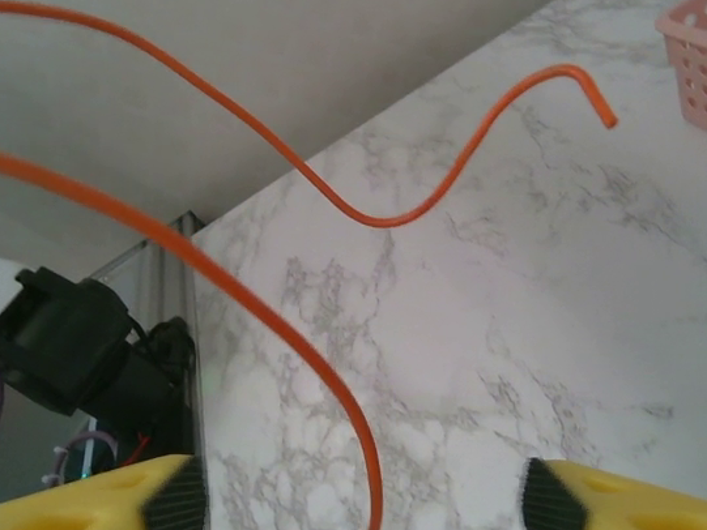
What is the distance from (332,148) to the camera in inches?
24.31

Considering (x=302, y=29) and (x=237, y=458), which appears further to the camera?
(x=302, y=29)

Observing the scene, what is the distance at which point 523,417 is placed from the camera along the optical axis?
28.7 cm

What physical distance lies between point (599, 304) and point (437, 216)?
166 millimetres

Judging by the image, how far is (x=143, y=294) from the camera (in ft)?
1.968

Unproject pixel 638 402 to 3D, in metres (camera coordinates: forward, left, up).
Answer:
(0.263, -0.149, -0.072)

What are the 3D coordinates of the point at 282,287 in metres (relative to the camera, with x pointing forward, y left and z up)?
(0.479, 0.065, -0.022)

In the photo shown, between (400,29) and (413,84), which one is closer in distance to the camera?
(400,29)

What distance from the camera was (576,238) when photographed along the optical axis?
1.165ft

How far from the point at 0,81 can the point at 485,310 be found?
54.3cm

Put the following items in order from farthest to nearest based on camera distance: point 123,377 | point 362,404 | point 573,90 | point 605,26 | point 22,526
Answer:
point 605,26 → point 573,90 → point 123,377 → point 362,404 → point 22,526

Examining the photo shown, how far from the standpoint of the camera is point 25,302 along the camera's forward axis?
35.3cm

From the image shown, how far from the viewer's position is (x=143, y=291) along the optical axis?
0.604 metres

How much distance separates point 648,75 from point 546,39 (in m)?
0.148

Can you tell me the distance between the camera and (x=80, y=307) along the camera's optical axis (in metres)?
0.360

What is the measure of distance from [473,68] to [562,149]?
0.680ft

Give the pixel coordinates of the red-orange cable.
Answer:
(344, 392)

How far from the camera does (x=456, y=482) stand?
281 mm
